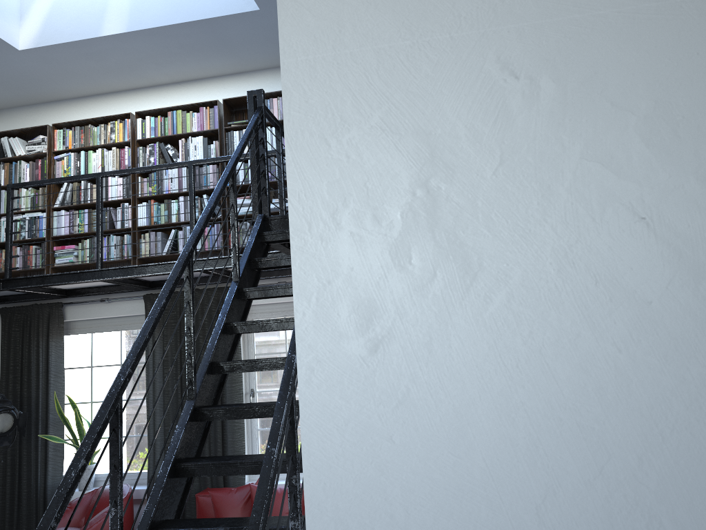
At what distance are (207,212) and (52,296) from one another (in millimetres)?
4095

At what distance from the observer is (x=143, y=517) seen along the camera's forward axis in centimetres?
202

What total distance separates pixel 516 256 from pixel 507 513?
0.35 metres

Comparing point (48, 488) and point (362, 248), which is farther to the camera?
point (48, 488)

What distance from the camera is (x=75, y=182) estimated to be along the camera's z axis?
613 centimetres

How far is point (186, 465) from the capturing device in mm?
2219

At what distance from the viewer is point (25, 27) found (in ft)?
17.8

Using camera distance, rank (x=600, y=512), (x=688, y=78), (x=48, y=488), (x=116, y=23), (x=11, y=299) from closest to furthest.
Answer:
(x=600, y=512) → (x=688, y=78) → (x=116, y=23) → (x=48, y=488) → (x=11, y=299)

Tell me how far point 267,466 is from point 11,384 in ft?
17.7

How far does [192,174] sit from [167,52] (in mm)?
1384

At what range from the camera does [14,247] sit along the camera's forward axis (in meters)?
5.98

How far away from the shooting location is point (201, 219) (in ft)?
8.90

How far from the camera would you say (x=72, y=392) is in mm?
6069

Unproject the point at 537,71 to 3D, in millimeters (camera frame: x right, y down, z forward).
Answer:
(272, -249, 902)

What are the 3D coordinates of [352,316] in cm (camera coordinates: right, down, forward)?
(0, 11, 89)

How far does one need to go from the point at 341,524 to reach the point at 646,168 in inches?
25.7

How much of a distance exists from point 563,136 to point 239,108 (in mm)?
5463

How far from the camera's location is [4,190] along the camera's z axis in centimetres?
611

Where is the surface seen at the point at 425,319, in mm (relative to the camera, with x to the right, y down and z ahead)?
(104, 112, 874)

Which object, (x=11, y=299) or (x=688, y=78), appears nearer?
(x=688, y=78)

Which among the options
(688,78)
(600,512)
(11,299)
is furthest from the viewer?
(11,299)

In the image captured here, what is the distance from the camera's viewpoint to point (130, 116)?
235 inches

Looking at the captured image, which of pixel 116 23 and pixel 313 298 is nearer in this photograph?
pixel 313 298
